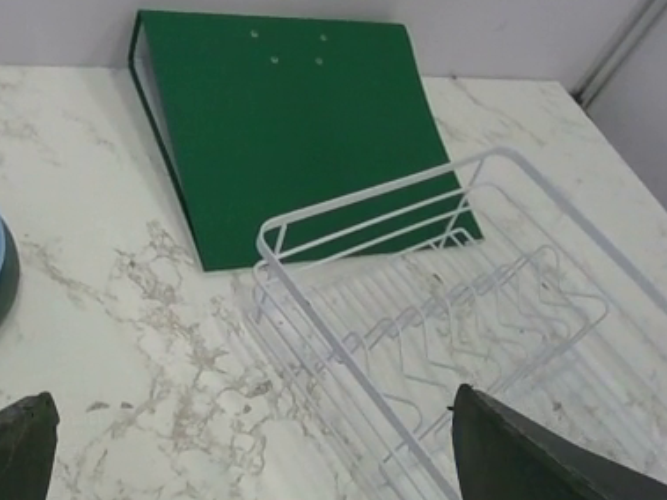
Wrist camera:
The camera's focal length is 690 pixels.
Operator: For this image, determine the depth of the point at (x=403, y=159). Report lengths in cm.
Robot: approx. 75.6 centimeters
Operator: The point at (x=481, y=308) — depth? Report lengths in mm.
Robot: approx. 691 millimeters
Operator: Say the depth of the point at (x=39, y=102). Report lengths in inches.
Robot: approx. 25.9 inches
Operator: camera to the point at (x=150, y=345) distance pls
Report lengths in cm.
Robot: approx. 52.6 centimeters
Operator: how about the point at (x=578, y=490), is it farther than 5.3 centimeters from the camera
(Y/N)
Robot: Y
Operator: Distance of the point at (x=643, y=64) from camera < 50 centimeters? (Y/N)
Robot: N
